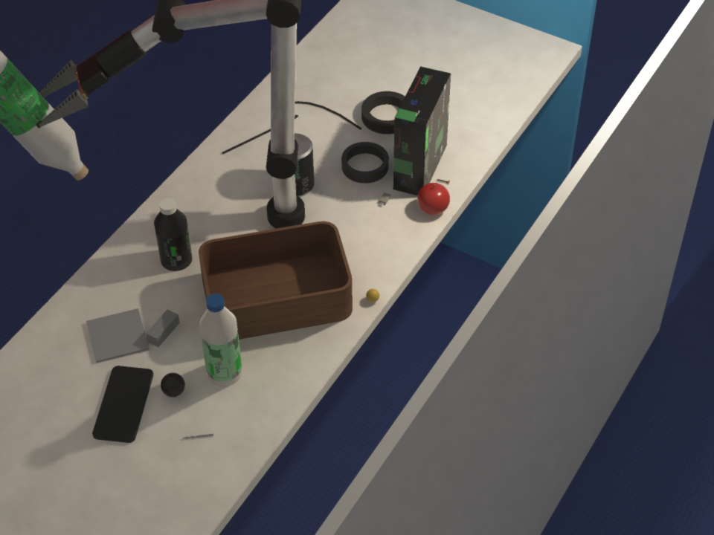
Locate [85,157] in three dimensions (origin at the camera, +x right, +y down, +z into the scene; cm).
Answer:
(-79.2, -32.2, 396.7)

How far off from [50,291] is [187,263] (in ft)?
3.817

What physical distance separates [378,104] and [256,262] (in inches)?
20.00

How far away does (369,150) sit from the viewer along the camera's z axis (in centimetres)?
277.9

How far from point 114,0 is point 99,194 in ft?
2.906

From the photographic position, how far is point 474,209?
3.567 m

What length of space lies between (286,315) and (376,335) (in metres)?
1.093

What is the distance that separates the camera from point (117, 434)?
232.7cm

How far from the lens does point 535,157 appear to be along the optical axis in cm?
331.8

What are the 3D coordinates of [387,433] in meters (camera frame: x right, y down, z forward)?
(0.041, 0.219, 1.793)

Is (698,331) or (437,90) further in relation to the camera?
(698,331)

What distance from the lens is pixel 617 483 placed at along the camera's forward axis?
3.226m

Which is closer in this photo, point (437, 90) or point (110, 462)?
point (110, 462)

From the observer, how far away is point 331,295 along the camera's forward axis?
2436 millimetres

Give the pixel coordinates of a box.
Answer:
[421, 130]

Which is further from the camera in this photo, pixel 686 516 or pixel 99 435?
pixel 686 516

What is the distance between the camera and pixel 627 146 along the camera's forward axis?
2.308m

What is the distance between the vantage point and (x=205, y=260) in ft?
8.306
